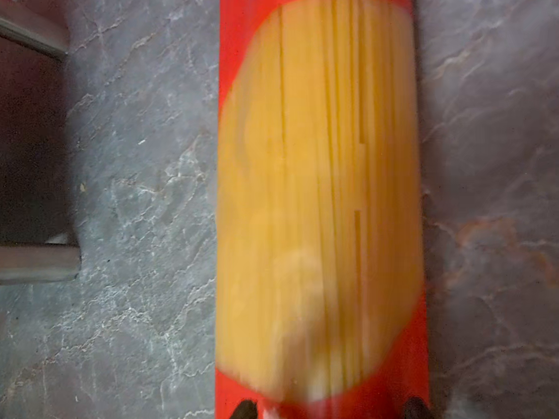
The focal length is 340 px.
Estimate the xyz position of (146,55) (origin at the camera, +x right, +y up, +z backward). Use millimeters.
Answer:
(-76, 85, -219)

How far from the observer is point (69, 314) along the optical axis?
24.9 cm

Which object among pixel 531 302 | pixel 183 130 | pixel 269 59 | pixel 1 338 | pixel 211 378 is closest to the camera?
pixel 531 302

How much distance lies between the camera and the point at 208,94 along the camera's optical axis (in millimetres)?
182

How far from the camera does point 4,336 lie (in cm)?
31.4

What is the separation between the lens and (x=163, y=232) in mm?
194

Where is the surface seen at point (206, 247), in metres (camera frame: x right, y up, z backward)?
(-0.034, -0.018, -0.172)

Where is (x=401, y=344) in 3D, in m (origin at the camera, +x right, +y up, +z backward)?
(0.034, -0.035, -0.089)

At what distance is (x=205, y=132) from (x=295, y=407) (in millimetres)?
130

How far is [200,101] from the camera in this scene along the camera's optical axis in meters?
0.18

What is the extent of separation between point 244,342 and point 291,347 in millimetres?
21

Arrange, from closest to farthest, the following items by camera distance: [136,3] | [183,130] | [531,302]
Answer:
[531,302] → [183,130] → [136,3]

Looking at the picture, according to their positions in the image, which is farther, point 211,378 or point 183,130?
point 183,130

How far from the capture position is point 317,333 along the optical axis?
92 millimetres

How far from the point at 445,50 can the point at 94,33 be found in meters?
0.25

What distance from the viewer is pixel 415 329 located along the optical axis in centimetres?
9.3

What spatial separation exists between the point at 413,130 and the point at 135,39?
19.5cm

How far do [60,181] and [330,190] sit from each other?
9.82 inches

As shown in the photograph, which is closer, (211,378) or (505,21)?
(505,21)

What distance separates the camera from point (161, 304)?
189mm

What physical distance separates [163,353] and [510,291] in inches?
6.49

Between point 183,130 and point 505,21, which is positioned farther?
point 183,130

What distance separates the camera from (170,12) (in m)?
0.21
